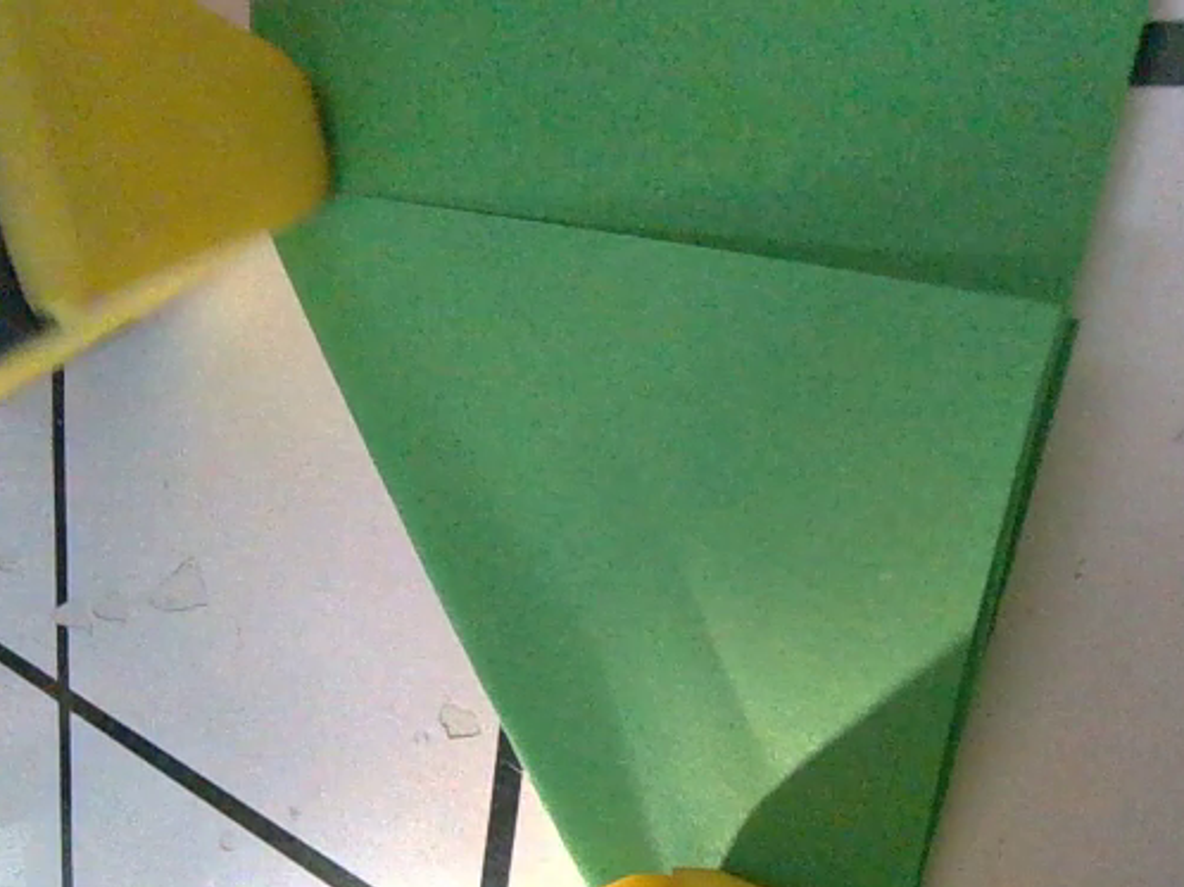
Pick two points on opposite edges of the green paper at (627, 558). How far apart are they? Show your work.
Actual size ≈ 6.3 cm
Opposite edges: (577, 863), (680, 246)
Apparent size = √((680 − 577)² + (863 − 246)²) = 626 px
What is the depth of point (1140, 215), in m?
0.064
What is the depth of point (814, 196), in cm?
7.6
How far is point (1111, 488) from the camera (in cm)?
6.8
